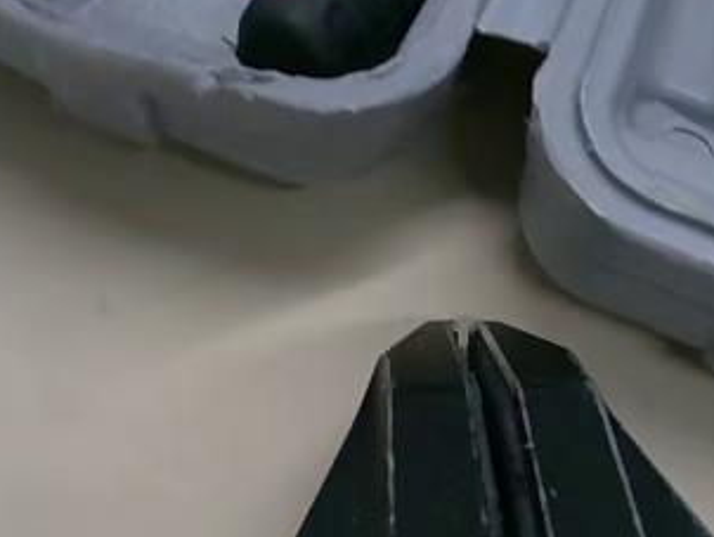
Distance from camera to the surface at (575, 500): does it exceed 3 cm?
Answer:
Yes
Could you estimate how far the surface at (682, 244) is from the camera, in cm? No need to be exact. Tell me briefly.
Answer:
The surface at (682, 244) lies at roughly 8 cm from the camera.
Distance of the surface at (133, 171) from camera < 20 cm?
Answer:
Yes
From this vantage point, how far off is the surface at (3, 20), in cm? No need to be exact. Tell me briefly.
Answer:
The camera sees the surface at (3, 20) at a depth of 9 cm.
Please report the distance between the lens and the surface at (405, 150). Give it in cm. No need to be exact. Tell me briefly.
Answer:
The camera is separated from the surface at (405, 150) by 11 cm.
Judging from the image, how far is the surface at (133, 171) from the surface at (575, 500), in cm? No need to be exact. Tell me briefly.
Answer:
Going straight from the surface at (133, 171) to the surface at (575, 500) covers 6 cm.
